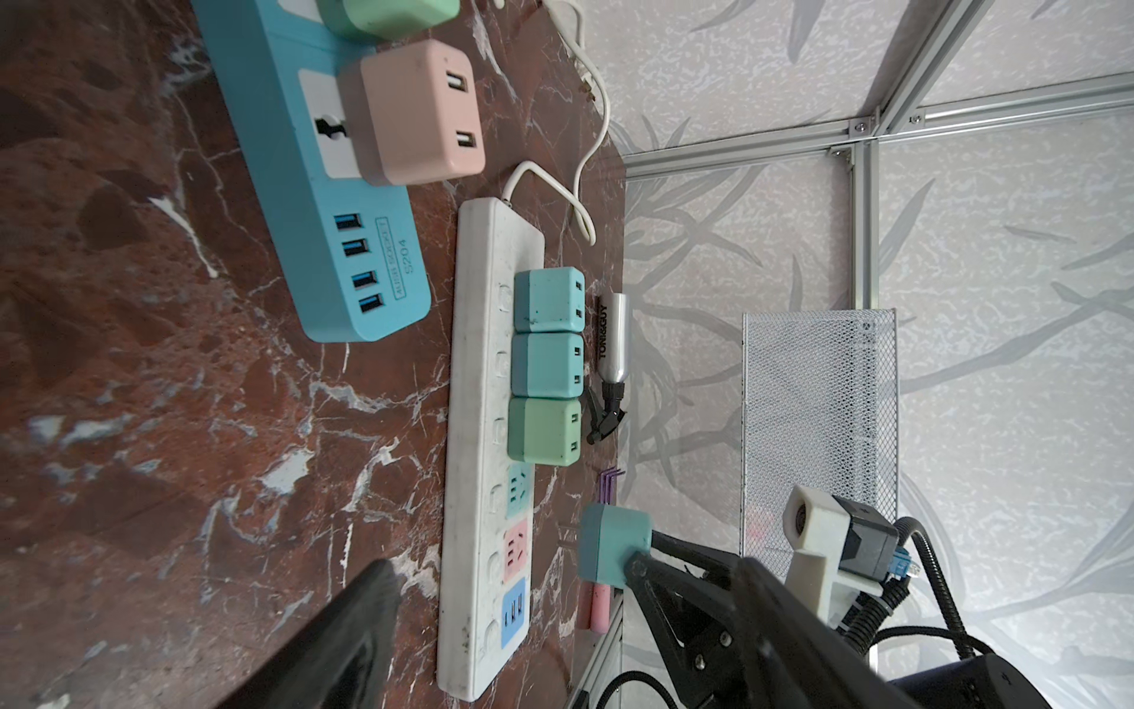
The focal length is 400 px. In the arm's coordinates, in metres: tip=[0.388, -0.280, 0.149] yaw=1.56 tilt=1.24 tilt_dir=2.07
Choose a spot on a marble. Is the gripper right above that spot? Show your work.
Marble: at (222, 461)
Where the gripper would land: (207, 506)
Offset right in the image ≈ 0.005 m
Offset up in the image ≈ 0.014 m
Image right, in the arm's axes = (cos(yaw), sin(yaw)) = (cos(1.56), sin(1.56)) = (0.011, 1.000)
Image up, in the arm's axes = (-sin(yaw), cos(yaw)) = (-1.000, 0.011)
Move = offset right · image right + offset up · image up = 0.005 · (0.011, 1.000) + 0.014 · (-1.000, 0.011) = (-0.014, 0.005) m
Goal = tip + move = (0.388, -0.280) + (-0.014, 0.005) = (0.374, -0.275) m
Distance to move = √((-0.014)² + 0.005²) = 0.015 m
Lined up (within 0.02 m)? 0.015 < 0.02, so yes
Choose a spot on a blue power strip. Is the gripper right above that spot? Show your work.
Blue power strip: at (340, 225)
Where the gripper would land: (207, 506)
Offset right in the image ≈ 0.029 m
Offset up in the image ≈ 0.099 m
Image right, in the arm's axes = (cos(yaw), sin(yaw)) = (cos(1.56), sin(1.56)) = (0.011, 1.000)
Image up, in the arm's axes = (-sin(yaw), cos(yaw)) = (-1.000, 0.011)
Move = offset right · image right + offset up · image up = 0.029 · (0.011, 1.000) + 0.099 · (-1.000, 0.011) = (-0.099, 0.030) m
Goal = tip + move = (0.388, -0.280) + (-0.099, 0.030) = (0.289, -0.250) m
Distance to move = √((-0.099)² + 0.030²) = 0.103 m
Lined up (within 0.02 m)? 0.103 ≥ 0.02, so no
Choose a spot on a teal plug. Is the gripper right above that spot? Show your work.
Teal plug: at (545, 353)
Where the gripper would land: (207, 506)
Offset right in the image ≈ 0.160 m
Offset up in the image ≈ 0.053 m
Image right, in the arm's axes = (cos(yaw), sin(yaw)) = (cos(1.56), sin(1.56)) = (0.011, 1.000)
Image up, in the arm's axes = (-sin(yaw), cos(yaw)) = (-1.000, 0.011)
Move = offset right · image right + offset up · image up = 0.160 · (0.011, 1.000) + 0.053 · (-1.000, 0.011) = (-0.051, 0.161) m
Goal = tip + move = (0.388, -0.280) + (-0.051, 0.161) = (0.337, -0.119) m
Distance to move = √((-0.051)² + 0.161²) = 0.169 m
Lined up (within 0.02 m)? 0.169 ≥ 0.02, so no
